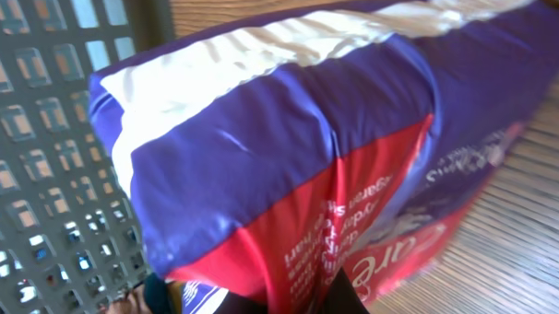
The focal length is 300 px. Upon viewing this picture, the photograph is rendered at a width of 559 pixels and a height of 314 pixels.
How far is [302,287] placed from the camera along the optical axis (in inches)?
2.60

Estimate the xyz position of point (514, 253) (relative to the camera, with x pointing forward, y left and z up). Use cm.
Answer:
(12.7, -10.1, -4.2)

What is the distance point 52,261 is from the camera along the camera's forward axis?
0.263 meters

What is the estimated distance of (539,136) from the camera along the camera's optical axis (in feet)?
0.350

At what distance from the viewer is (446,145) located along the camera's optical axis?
72 millimetres

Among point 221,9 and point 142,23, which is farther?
point 142,23

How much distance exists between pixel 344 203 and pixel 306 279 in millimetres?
18

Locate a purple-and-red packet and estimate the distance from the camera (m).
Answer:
(291, 149), 0.055 m

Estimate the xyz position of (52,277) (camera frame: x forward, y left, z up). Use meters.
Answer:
(0.266, 0.202, -0.108)

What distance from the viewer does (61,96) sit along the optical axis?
0.242 meters

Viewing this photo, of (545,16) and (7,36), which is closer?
(545,16)

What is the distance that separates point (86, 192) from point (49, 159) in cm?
4.3

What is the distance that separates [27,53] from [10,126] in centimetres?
5.5

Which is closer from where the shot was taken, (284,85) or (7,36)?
(284,85)

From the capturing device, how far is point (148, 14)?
277mm

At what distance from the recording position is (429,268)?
16.3cm

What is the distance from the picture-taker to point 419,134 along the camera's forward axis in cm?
6.6
